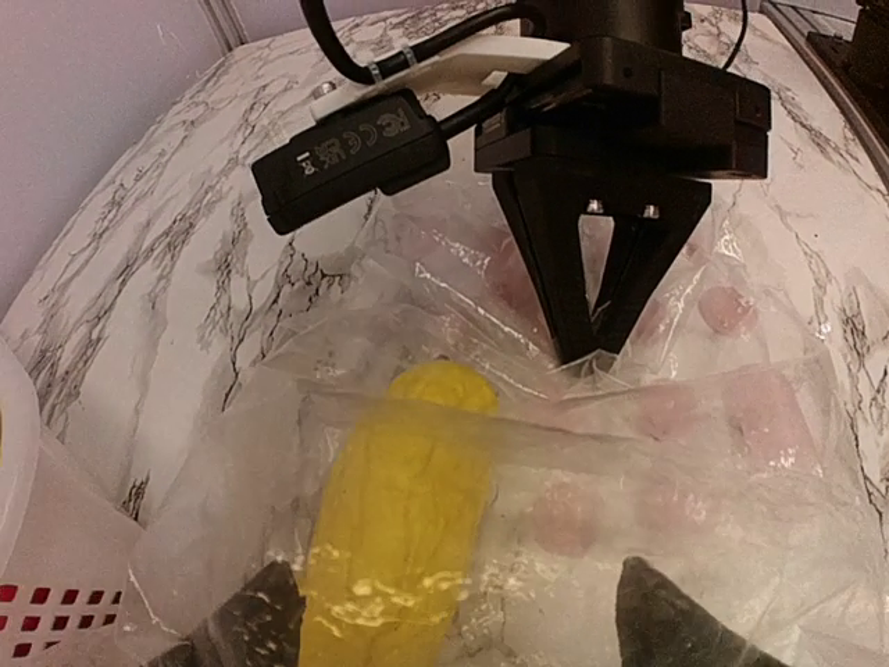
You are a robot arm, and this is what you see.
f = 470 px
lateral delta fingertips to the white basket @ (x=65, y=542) 0.11 metres left.
